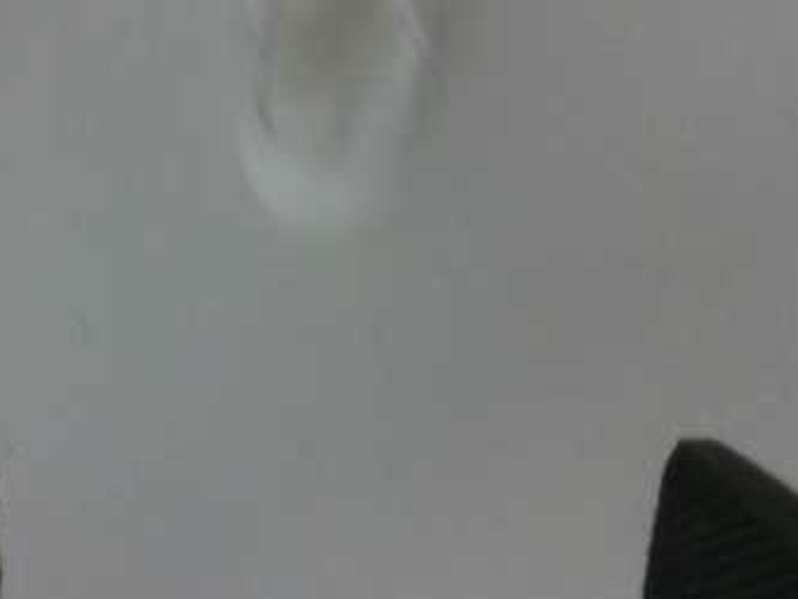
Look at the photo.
Q1. Estimate the distance from the fingertips to the shoe at (346, 44).
A1. 7.2 inches

